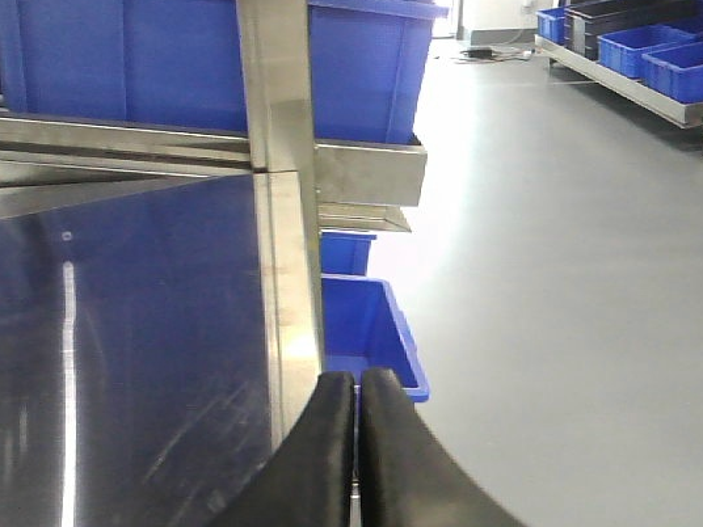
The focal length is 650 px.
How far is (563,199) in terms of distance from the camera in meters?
2.550

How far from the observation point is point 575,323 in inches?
71.29

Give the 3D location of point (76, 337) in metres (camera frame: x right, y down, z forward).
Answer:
(-0.173, 0.047, 0.414)

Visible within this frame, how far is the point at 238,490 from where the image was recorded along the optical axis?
305 millimetres

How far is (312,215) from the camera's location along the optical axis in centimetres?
64.6

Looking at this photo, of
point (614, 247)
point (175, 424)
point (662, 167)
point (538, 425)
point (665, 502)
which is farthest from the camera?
point (662, 167)

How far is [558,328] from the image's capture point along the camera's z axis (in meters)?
1.794

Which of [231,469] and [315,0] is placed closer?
[231,469]

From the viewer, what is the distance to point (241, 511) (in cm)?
7.4

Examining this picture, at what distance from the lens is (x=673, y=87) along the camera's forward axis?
2923mm

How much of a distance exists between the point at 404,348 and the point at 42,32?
75.7 centimetres

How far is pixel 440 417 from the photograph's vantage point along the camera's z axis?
1.498 m

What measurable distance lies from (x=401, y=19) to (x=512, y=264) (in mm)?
1503

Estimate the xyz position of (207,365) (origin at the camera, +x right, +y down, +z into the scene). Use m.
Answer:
(-0.085, 0.060, 0.388)

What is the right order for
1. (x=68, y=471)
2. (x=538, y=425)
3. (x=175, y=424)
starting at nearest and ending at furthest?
(x=68, y=471), (x=175, y=424), (x=538, y=425)

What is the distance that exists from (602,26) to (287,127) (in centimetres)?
353.9

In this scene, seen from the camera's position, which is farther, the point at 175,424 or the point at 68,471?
the point at 175,424

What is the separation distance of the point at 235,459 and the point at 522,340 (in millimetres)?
1522

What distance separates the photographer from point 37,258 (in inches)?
20.06

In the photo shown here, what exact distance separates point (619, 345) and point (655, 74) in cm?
189.2

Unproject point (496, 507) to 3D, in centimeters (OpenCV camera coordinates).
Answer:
(1.6, 2.7, 7.4)

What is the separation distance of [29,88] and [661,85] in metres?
3.002

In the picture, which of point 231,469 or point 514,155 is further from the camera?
point 514,155
